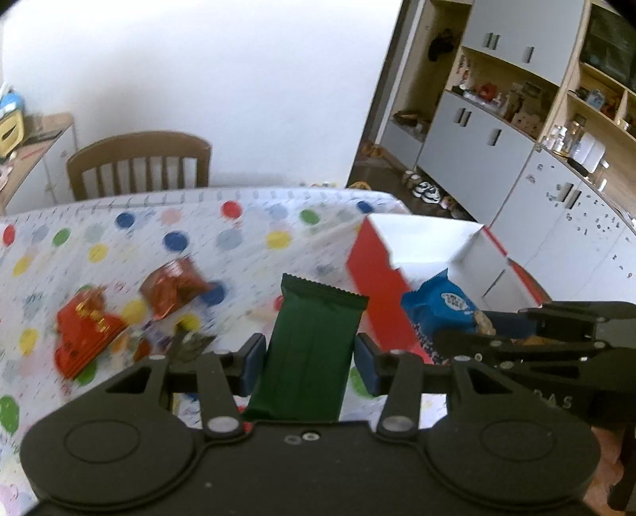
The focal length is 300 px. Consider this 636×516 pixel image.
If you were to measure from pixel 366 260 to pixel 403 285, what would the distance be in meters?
0.100

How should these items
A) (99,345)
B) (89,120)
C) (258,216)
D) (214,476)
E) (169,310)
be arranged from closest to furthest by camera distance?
(214,476)
(99,345)
(169,310)
(258,216)
(89,120)

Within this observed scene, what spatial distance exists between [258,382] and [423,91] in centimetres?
333.6

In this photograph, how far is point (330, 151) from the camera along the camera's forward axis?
4.363 ft

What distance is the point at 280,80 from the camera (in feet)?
3.268

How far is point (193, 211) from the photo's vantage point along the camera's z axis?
52.0cm

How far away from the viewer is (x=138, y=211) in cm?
48.8

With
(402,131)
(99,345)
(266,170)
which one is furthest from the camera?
(402,131)

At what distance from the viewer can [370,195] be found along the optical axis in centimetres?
70.2

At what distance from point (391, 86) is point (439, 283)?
3.065m

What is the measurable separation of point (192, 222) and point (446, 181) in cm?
229.0

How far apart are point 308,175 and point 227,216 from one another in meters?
0.942

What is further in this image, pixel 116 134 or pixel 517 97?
pixel 517 97

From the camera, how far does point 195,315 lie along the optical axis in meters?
0.374

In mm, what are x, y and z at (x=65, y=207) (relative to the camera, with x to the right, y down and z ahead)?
(-513, -131, 446)

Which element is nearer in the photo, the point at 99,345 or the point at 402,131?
the point at 99,345

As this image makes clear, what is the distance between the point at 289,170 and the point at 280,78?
1.469ft

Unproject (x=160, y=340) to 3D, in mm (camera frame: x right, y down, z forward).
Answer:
(-190, 88, 329)

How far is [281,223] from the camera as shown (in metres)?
0.550

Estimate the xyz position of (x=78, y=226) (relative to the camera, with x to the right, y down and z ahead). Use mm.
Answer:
(-443, -83, 427)

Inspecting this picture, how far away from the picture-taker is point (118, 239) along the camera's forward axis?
0.433m

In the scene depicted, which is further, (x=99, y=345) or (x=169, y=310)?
(x=169, y=310)

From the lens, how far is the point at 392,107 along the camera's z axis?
2.665m
